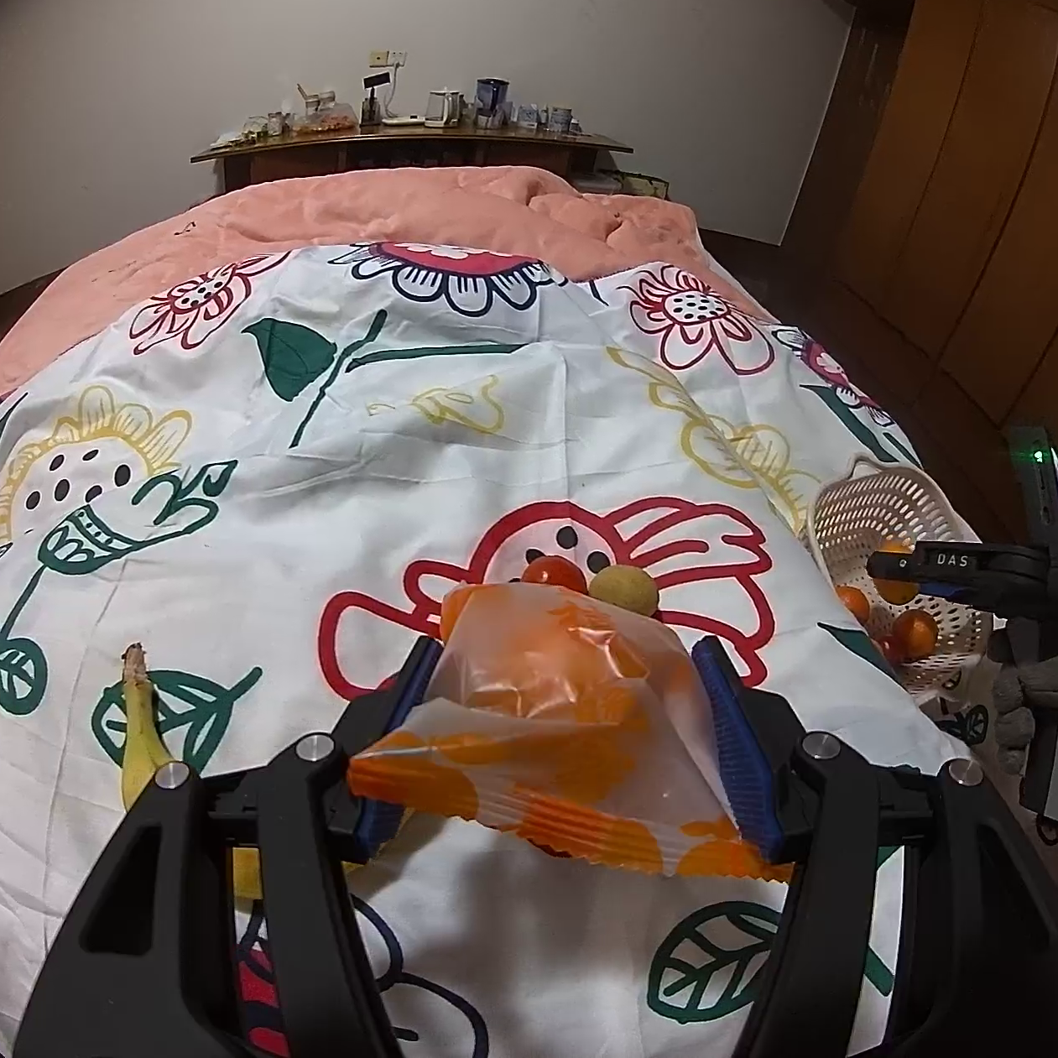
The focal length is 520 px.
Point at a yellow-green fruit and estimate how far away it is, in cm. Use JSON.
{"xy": [625, 586], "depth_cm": 20.9}
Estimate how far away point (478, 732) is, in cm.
7.5
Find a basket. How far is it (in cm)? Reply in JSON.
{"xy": [872, 505], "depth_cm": 36.6}
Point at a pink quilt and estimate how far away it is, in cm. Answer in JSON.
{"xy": [436, 203], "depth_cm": 70.5}
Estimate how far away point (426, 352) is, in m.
0.352
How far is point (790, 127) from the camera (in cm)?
235.7
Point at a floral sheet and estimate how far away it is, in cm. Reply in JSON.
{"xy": [403, 438], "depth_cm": 24.5}
